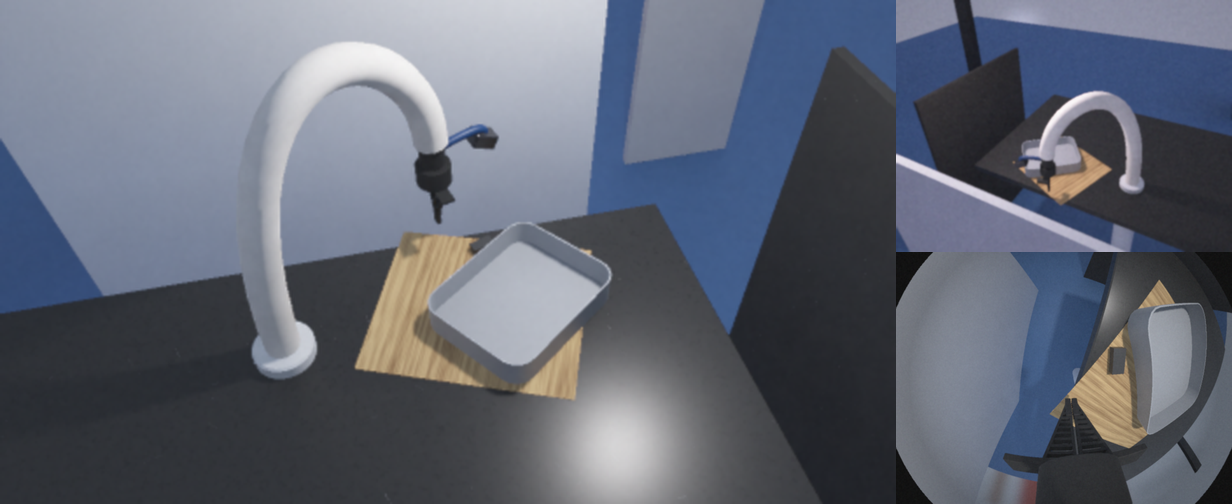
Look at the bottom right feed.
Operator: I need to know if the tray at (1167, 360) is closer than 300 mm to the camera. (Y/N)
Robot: Y
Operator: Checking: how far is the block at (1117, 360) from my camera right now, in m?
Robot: 0.135 m
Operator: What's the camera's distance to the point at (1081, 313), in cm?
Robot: 82.1 cm
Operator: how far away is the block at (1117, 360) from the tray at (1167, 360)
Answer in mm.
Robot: 120 mm
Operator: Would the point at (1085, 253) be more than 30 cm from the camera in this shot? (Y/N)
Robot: Y
